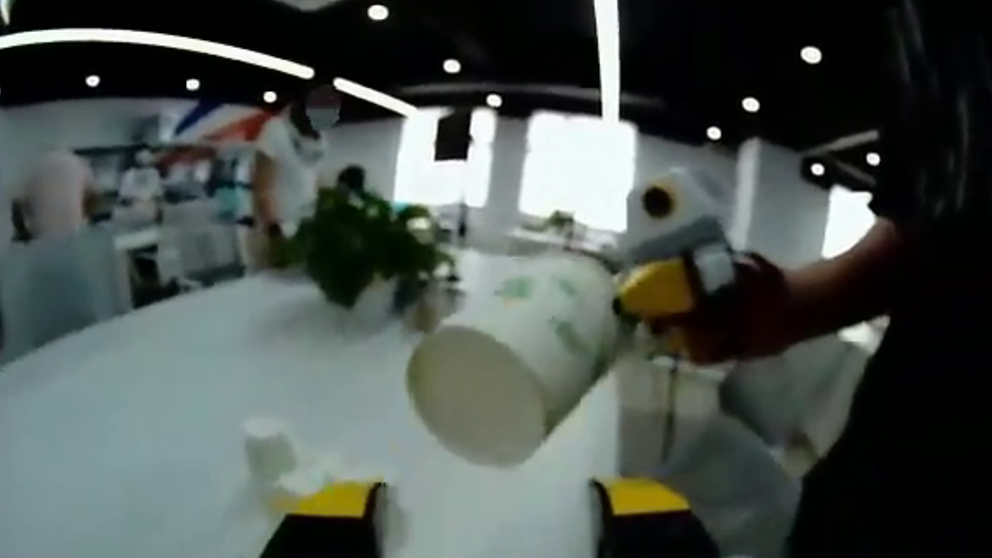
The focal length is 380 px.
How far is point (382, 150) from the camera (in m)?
5.513
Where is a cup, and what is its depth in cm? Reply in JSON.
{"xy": [512, 361], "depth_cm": 11.6}
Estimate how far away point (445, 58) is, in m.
3.777
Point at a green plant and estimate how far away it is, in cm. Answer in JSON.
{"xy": [356, 242], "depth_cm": 70.1}
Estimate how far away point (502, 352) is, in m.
0.117
